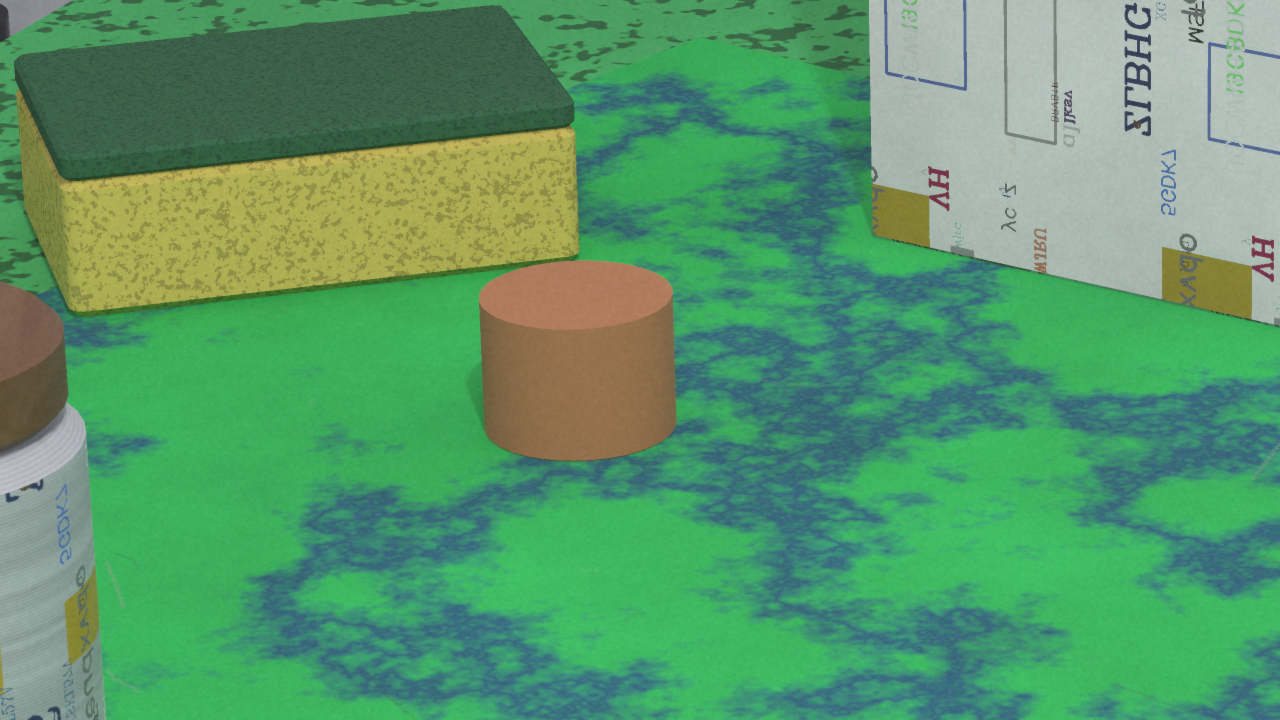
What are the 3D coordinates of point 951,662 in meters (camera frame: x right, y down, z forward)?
(0.056, 0.055, 1.032)

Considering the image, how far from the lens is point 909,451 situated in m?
1.126

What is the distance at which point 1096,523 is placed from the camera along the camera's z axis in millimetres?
1090

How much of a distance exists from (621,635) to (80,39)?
0.385m

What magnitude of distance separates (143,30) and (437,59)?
16.5cm

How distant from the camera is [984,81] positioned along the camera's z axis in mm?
1207

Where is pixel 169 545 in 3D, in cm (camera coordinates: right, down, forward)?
(-9.0, 3.5, 109.3)

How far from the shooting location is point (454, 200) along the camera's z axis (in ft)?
3.994

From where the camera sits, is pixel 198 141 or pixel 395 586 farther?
pixel 198 141

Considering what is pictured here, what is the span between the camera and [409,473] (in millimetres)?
1123

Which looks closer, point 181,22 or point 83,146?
point 83,146

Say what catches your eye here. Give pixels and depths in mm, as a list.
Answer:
- sponge [295,159]: 1207 mm

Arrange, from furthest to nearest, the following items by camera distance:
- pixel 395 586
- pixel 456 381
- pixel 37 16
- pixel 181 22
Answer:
1. pixel 37 16
2. pixel 181 22
3. pixel 456 381
4. pixel 395 586

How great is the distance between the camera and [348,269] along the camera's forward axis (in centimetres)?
121.7

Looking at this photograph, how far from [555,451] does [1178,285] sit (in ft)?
0.490

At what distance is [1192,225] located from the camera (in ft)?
3.893

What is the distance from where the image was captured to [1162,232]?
46.92 inches

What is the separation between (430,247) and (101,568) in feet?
0.527
